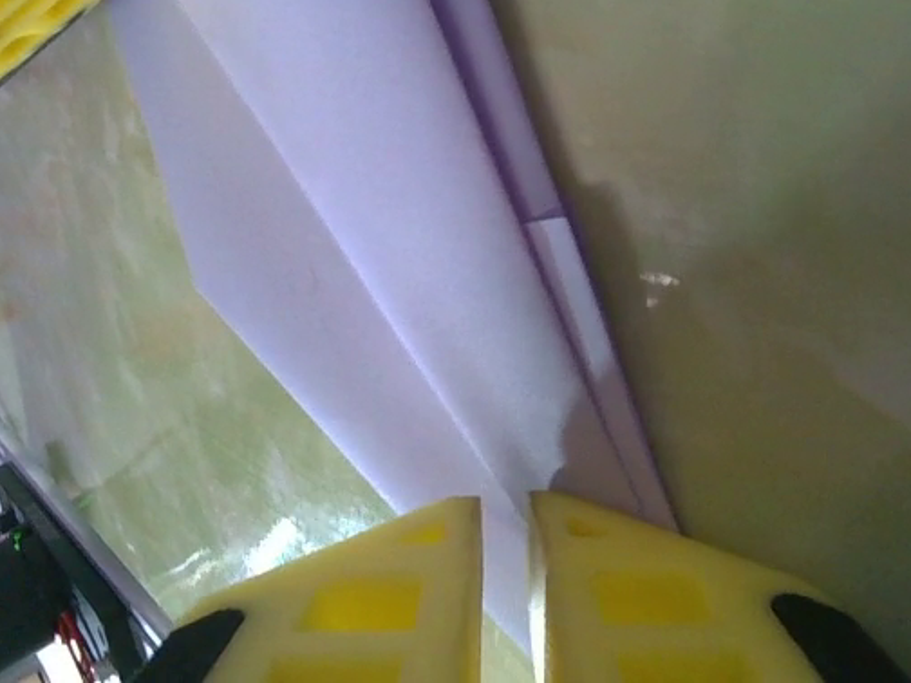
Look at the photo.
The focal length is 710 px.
### How far should the hand move laterally to line up with the long folded layers at [362, 214]?
Left by 2.0 cm.

### How much more must the gripper move forward for its fingers to be level with the long folded layers at [362, 214]?
~2.3 cm.

### For the tool to point directly at the long folded layers at [362, 214], does it move up or down in the camera picture?
Up.

